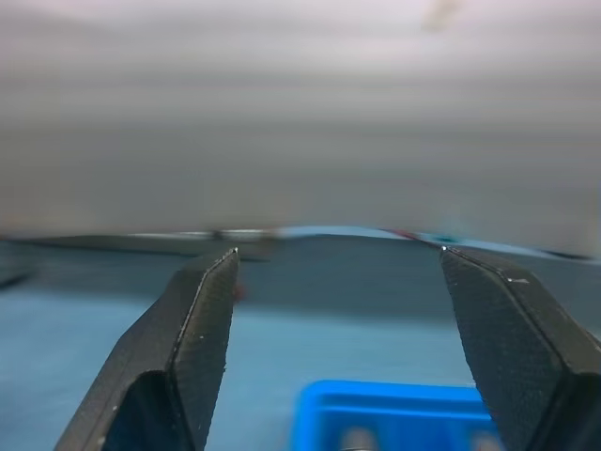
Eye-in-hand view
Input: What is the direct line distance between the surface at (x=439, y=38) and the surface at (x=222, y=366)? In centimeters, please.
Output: I get 63.6 cm.
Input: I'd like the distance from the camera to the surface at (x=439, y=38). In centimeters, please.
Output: Roughly 57.8 cm.
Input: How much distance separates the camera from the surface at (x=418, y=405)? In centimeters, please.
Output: 28.6 cm from the camera.
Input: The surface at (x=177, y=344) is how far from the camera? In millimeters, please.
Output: 63 mm.
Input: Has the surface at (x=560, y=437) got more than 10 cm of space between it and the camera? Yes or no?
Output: no
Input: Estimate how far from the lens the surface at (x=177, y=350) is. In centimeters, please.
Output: 6.3 cm.
